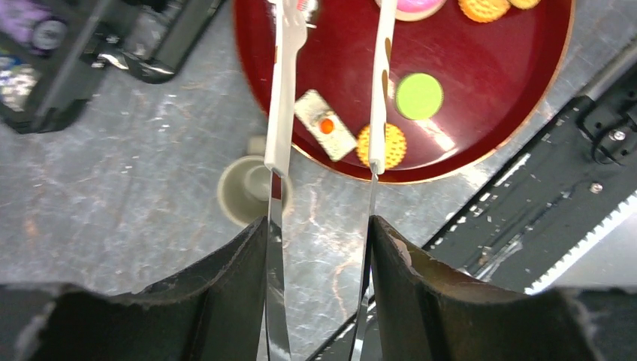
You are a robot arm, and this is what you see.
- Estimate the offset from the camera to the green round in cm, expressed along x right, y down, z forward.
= (9.1, -8.6, 31.1)
